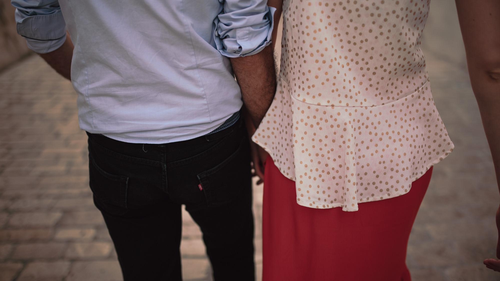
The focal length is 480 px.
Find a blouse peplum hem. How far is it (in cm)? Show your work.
Position in the image: (352, 147)
Edge pixels: (258, 144), (453, 145)
Size in pixels = √((453 - 258)² + (145 - 144)²) = 195 px
Real size ≈ 42.7 cm
Distance from the camera = focal length · real size / size in pixels = 480 · 42.7 / 195 = 105.1 cm
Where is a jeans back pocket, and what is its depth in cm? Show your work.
Position in the image: (227, 177)
Edge pixels: (207, 203), (249, 150)
Size in pixels = √((249 - 207)² + (203 - 150)²) = 68 px
Real size ≈ 17.1 cm
Distance from the camera = focal length · real size / size in pixels = 480 · 17.1 / 68 = 120.7 cm
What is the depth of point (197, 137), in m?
1.11
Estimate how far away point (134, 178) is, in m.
1.12
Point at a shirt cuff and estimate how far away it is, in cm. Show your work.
Position in the image: (243, 33)
Edge pixels: (215, 42), (273, 24)
Size in pixels = √((273 - 215)² + (42 - 24)²) = 61 px
Real size ≈ 13.3 cm
Distance from the camera = focal length · real size / size in pixels = 480 · 13.3 / 61 = 104.7 cm
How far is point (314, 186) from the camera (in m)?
1.06
